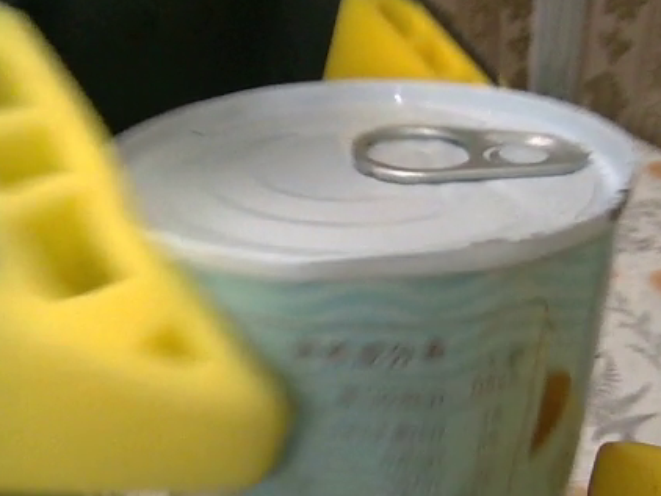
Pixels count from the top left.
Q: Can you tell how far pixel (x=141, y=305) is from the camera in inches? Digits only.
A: 2.4
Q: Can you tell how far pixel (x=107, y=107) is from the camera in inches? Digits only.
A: 4.7
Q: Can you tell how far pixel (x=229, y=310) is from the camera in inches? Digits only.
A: 2.5
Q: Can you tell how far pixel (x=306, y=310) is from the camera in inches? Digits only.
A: 2.4
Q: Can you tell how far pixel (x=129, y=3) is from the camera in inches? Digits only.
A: 4.4
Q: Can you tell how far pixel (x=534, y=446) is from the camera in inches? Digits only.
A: 3.1
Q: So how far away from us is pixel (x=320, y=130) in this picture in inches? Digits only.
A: 3.8
